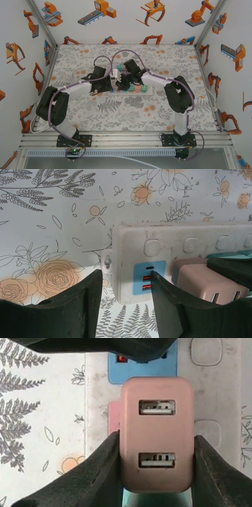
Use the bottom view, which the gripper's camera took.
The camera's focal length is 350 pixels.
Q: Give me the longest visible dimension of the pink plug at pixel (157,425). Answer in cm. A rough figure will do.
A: ~4 cm
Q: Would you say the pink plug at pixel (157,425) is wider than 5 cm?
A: no
